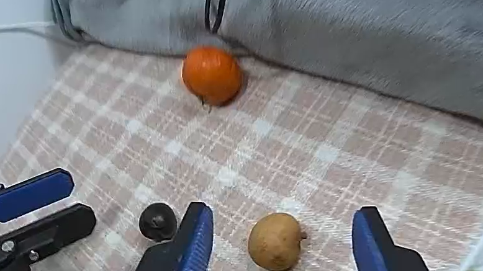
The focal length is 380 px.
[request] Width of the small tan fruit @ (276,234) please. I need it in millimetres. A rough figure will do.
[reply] ~26 mm
